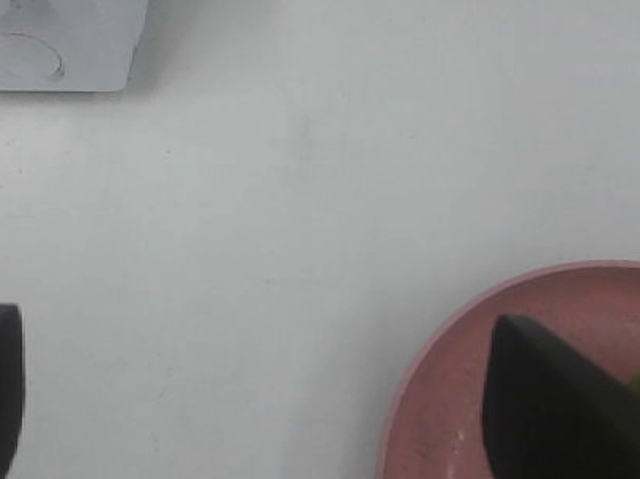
Prompt: please estimate depth for the pink plate seen at <442, 440>
Give it in millimeters. Roughly is fine. Number only.
Response: 323

Prompt: In the image from the wrist camera, what shift lines the gripper up on the pink plate seen at <442, 440> (millimeters)? Roughly is fine. Number only. Positive means left and up.
Response: (-77, -150)

